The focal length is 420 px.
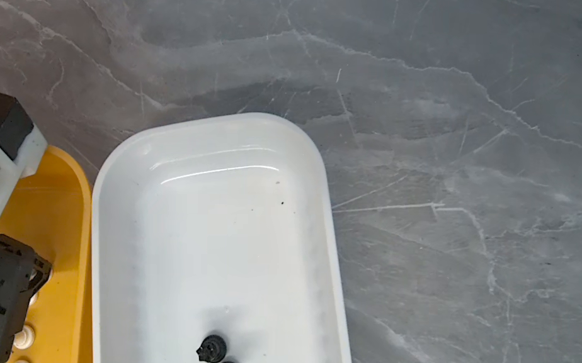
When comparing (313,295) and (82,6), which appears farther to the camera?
(82,6)

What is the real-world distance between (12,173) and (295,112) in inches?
8.77

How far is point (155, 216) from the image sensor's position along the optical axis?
1.114 ft

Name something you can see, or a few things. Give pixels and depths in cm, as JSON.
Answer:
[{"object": "white tub", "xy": [231, 243], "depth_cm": 33.7}]

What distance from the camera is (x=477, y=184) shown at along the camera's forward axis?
35.3 centimetres

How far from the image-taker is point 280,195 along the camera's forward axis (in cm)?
34.7

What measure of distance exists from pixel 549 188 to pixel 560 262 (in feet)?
0.166

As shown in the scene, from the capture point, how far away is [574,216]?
347 mm

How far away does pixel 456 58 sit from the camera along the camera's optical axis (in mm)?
380

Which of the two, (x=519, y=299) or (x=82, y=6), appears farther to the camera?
(x=82, y=6)

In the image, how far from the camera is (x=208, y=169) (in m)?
0.347

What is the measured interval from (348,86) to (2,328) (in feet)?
0.999

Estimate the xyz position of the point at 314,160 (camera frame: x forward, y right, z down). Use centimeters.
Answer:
(28.7, 1.3, -1.2)

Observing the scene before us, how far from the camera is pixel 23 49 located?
0.387 m

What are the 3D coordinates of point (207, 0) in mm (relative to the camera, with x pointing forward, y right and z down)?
(398, -80, -156)

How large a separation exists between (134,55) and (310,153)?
205 millimetres

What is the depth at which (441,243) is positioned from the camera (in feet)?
1.119

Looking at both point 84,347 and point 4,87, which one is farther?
point 4,87
